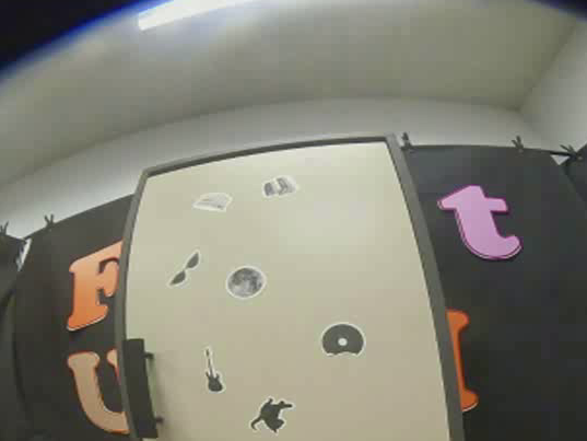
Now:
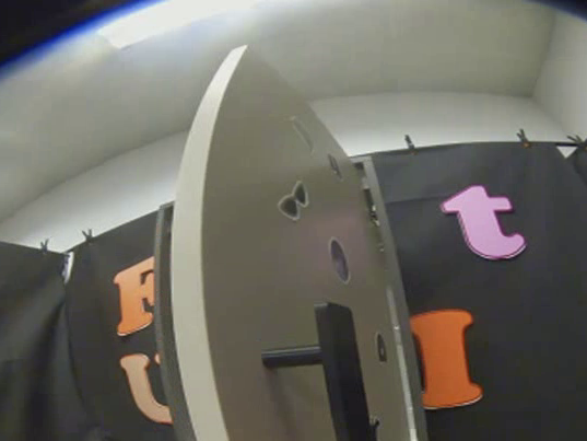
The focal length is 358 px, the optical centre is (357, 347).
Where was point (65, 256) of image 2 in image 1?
[21, 242]
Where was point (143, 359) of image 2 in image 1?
[94, 358]
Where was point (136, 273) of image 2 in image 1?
[95, 261]
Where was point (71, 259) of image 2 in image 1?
[27, 246]
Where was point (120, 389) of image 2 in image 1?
[66, 391]
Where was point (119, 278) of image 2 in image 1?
[76, 267]
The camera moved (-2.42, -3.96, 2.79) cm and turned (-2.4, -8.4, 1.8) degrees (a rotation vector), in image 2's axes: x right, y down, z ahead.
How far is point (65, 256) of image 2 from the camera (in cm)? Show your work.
In image 1: (21, 242)
Lens distortion: too large to triangulate
Estimated depth ≈ 96.9 cm
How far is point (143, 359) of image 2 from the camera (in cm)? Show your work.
In image 1: (94, 358)
Lens distortion: too large to triangulate
Estimated depth ≈ 89.5 cm
